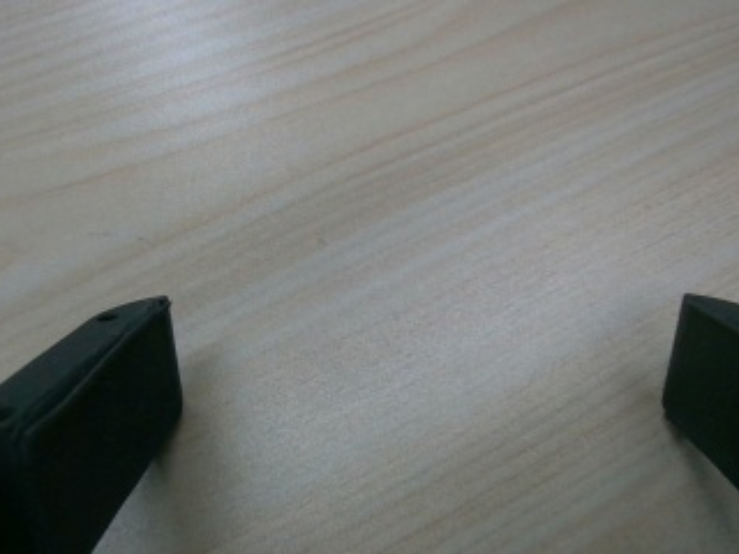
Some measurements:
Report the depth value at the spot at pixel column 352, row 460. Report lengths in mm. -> 97
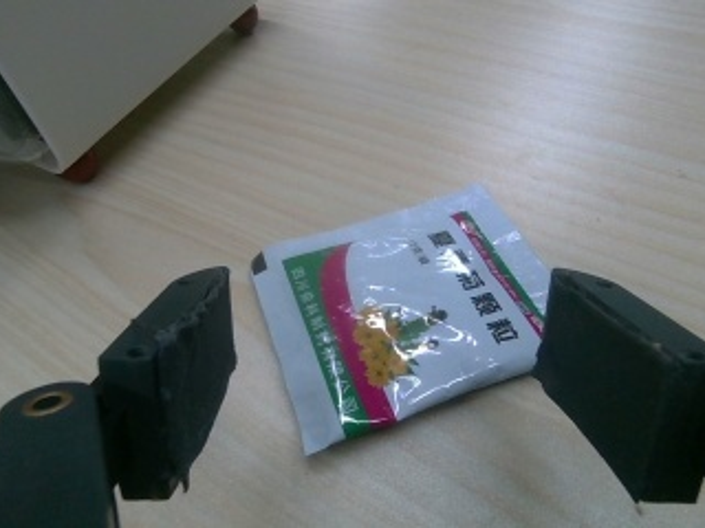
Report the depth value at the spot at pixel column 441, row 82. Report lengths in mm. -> 217
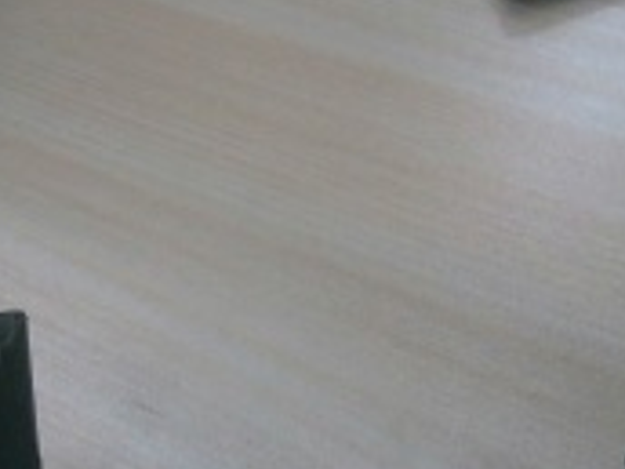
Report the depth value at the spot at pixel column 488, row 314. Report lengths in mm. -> 138
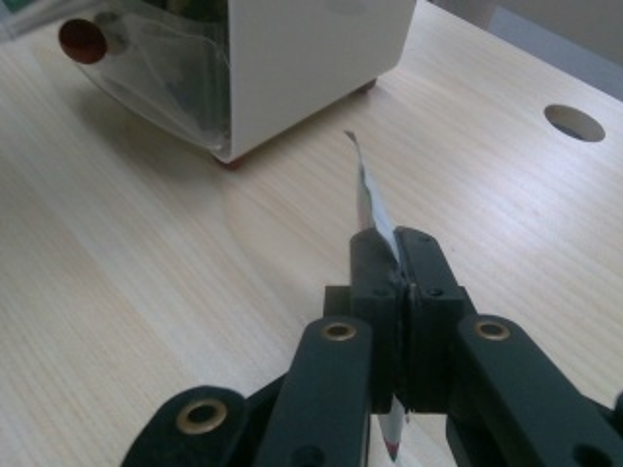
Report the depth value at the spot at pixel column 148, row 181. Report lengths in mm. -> 215
